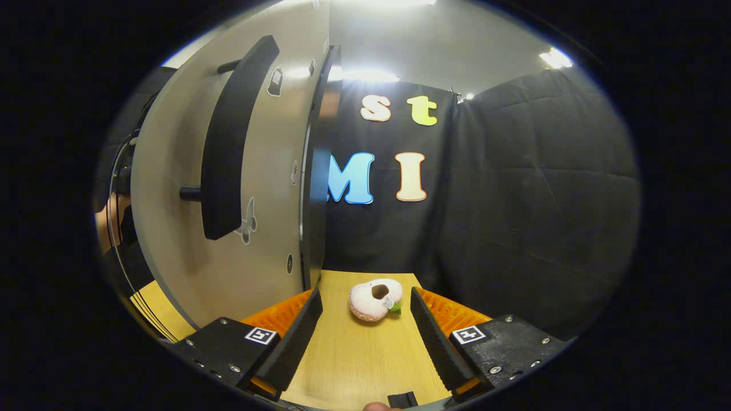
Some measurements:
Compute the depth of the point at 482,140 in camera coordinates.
Around 0.750 meters.

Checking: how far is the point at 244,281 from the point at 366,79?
Around 1.385 meters.

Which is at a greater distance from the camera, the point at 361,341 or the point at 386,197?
The point at 386,197.

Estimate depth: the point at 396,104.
Around 0.969 meters.

